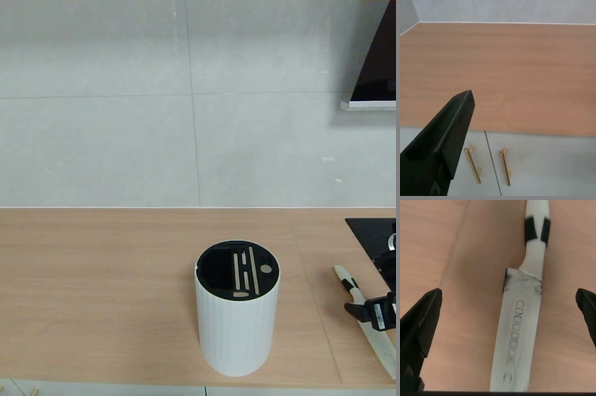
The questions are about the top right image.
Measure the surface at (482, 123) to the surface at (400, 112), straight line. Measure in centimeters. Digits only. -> 19.2
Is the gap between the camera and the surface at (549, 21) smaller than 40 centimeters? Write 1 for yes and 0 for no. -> 0
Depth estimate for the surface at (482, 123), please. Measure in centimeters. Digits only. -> 43.8
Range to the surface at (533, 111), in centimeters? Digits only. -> 44.9
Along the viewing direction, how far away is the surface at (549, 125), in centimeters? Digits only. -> 40.9
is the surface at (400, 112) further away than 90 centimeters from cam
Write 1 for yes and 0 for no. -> 0
